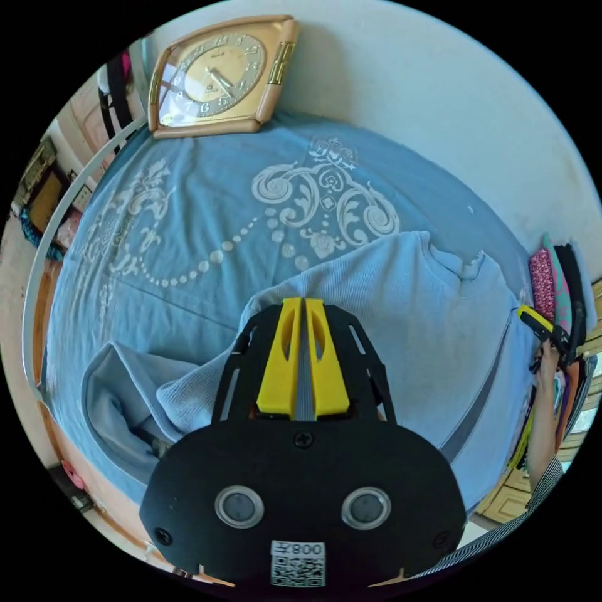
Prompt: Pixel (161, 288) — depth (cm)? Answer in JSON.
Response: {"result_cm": 22.9}

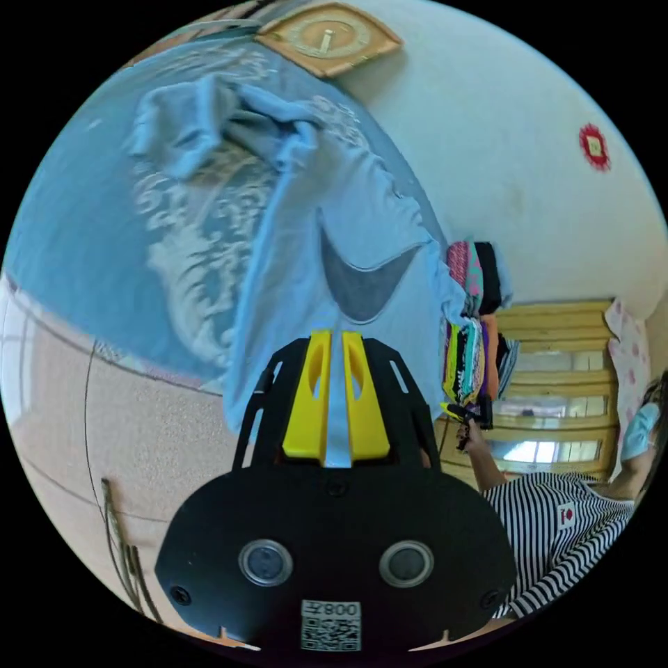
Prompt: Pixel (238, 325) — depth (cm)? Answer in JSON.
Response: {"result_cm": 24.1}

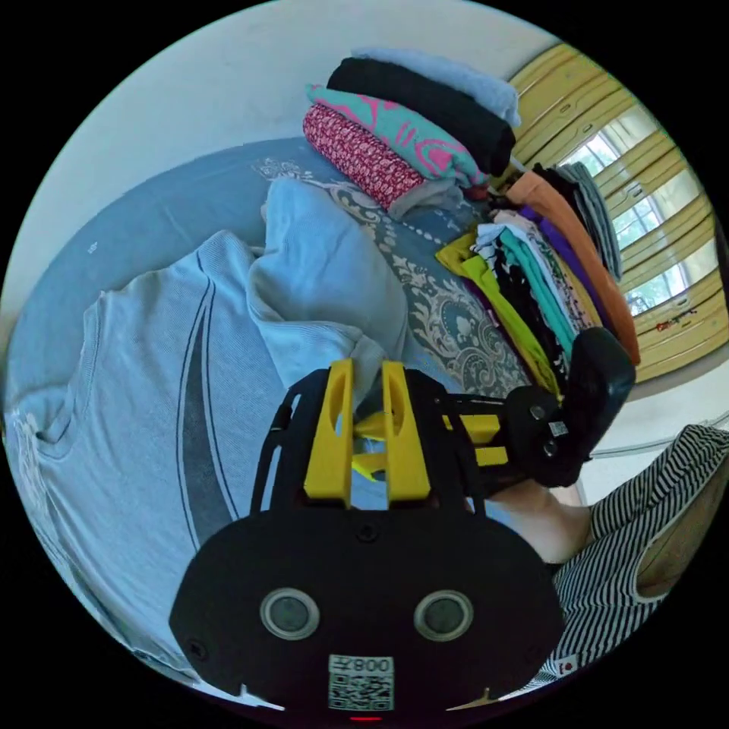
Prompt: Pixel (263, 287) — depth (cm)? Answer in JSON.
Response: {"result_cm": 21.9}

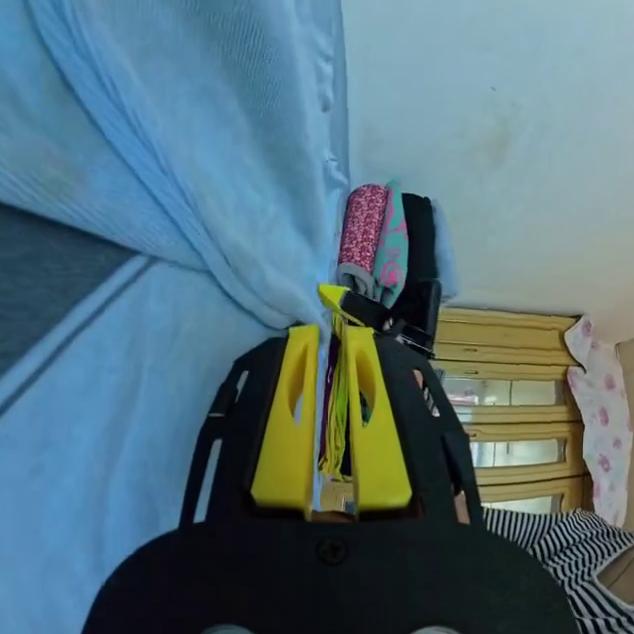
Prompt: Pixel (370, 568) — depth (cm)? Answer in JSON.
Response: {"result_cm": 4.0}

